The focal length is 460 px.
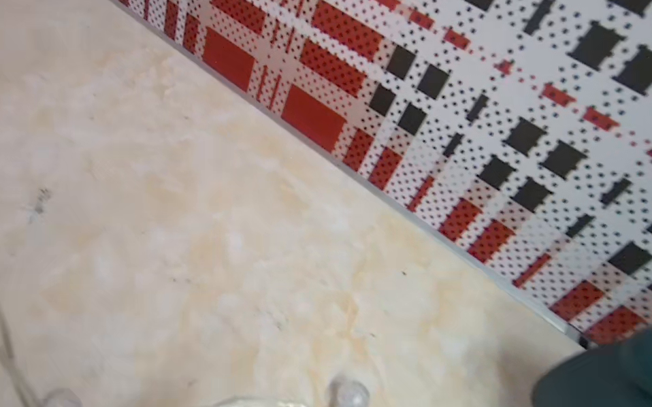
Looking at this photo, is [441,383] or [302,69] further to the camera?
[302,69]

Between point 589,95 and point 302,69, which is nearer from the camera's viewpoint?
point 589,95

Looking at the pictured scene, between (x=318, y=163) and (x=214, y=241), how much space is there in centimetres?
12.6

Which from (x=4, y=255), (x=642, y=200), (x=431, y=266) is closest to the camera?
(x=4, y=255)

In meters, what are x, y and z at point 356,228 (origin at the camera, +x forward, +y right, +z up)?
(0.346, 0.019, -0.018)

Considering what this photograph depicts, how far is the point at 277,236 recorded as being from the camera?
1.016ft

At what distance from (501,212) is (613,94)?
4.26 inches

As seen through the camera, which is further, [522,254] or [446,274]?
[522,254]

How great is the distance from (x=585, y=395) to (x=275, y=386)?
0.151 m

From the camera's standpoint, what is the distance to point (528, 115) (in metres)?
0.388

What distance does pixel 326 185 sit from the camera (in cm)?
36.6

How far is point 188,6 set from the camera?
0.499 meters

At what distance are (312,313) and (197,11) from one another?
36.0cm

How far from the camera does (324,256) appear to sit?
1.027ft

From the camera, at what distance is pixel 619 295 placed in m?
0.408

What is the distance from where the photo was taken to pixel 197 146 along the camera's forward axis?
1.123 feet

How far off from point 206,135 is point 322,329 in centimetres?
17.2

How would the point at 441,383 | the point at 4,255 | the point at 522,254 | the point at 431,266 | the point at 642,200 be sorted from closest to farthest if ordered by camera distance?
the point at 4,255
the point at 441,383
the point at 431,266
the point at 642,200
the point at 522,254

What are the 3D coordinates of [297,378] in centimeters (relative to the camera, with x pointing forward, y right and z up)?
(24.3, -1.6, -8.9)

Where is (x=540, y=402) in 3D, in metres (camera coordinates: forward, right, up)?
(0.268, 0.111, -0.102)

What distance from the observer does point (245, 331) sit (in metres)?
0.250

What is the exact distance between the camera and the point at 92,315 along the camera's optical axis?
0.717ft

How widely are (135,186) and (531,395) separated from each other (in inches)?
10.89
